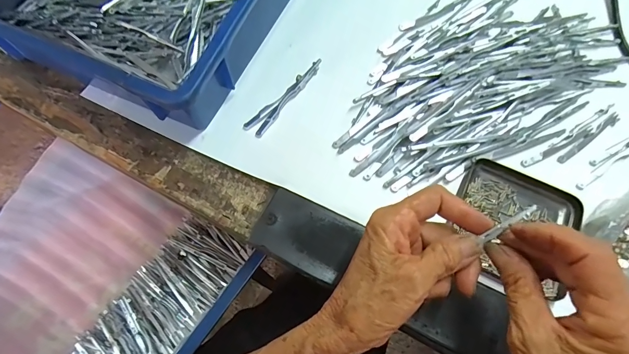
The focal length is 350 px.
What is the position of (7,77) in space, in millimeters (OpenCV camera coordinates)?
(-323, -105, 372)

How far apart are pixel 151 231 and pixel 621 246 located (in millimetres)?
513

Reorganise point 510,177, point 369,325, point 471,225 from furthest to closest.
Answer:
point 510,177
point 471,225
point 369,325

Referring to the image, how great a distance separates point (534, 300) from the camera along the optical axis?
193 millimetres

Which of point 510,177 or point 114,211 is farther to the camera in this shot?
point 114,211

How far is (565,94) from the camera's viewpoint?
1.162 ft

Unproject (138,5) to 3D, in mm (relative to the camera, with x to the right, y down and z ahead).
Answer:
(-189, -185, 380)

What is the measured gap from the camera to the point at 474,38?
37.1 centimetres

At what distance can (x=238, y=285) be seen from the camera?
39.0 cm

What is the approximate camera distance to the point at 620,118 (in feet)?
1.13

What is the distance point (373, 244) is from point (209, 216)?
163 millimetres

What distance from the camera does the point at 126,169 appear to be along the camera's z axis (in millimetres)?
326

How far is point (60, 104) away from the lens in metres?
0.36

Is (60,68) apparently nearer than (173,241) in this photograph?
Yes

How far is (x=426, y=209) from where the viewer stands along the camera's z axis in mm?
218

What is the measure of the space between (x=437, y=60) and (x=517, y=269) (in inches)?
8.98

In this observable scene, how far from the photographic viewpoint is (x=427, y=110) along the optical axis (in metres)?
0.33

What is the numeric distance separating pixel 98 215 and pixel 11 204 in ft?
0.32

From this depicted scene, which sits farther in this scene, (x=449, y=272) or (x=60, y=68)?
(x=60, y=68)

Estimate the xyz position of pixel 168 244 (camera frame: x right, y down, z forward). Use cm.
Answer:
(-19.0, 8.8, 46.0)

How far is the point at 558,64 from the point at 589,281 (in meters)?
0.28

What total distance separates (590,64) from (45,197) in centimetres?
65.2

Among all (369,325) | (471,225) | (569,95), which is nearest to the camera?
(369,325)
